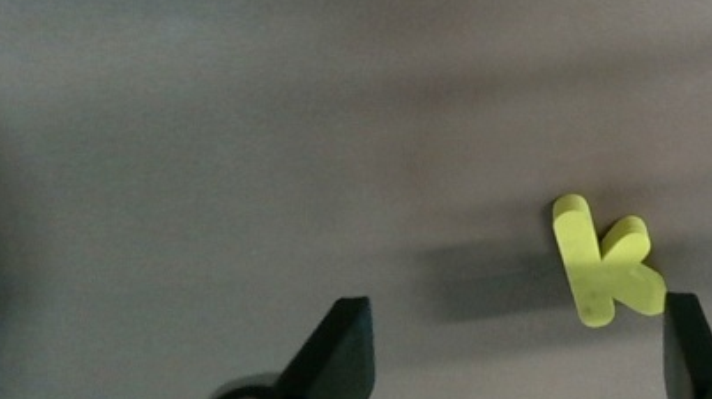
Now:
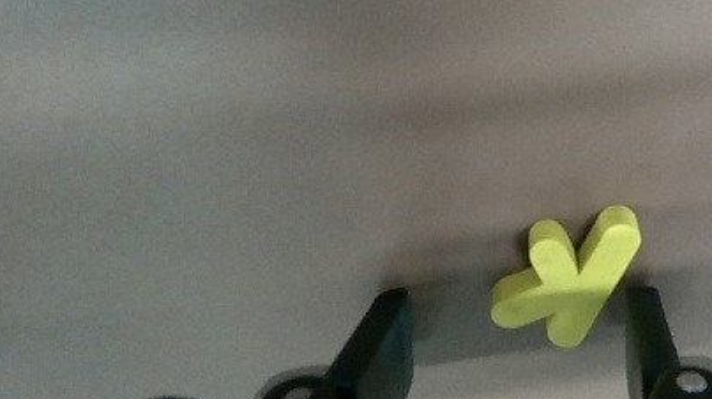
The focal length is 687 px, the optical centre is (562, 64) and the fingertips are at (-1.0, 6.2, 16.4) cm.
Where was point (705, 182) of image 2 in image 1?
[710, 146]
